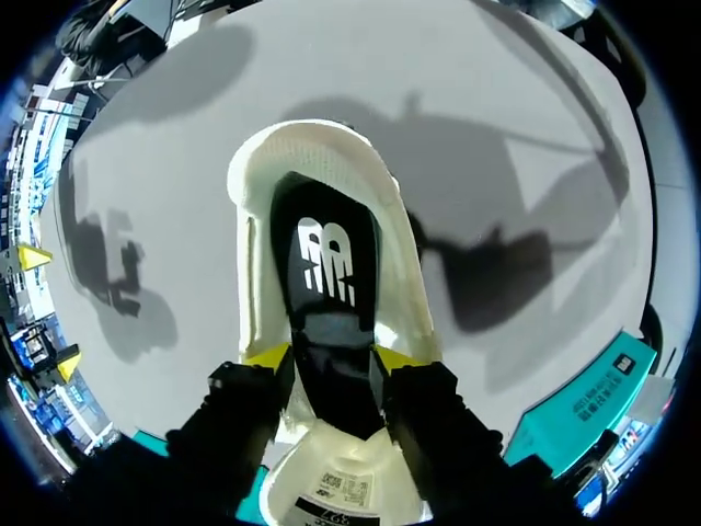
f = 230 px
Input: What distance is the spot at pixel (504, 382) from the camera at?
[A] 201 millimetres
[B] 383 millimetres
Output: A
Input: So how far away from us is the spot at pixel (364, 87) in this picture?
[A] 250 millimetres
[B] 149 millimetres
Output: B
Input: Give the depth of the spot at pixel (429, 100) relative to the camera.
[A] 149 millimetres
[B] 252 millimetres
Output: A
